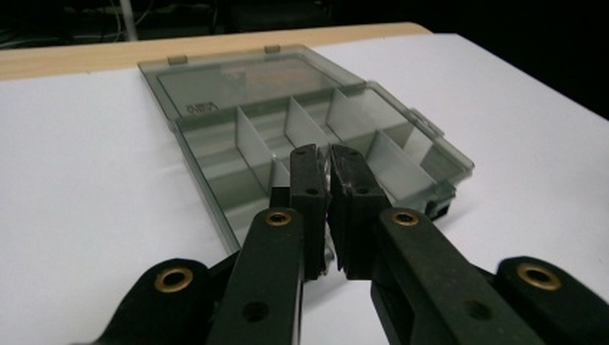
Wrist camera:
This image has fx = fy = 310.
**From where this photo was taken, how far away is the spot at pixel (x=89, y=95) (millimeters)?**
Approx. 287 mm

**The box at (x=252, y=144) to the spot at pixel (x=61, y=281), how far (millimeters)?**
Approx. 143 mm

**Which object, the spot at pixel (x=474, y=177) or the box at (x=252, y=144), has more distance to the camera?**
The spot at pixel (x=474, y=177)

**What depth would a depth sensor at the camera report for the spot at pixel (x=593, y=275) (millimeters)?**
Approx. 245 mm

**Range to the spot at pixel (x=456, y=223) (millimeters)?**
Approx. 256 mm

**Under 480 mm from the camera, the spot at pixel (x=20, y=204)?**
Yes

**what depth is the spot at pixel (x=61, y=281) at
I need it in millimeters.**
Approx. 173 mm

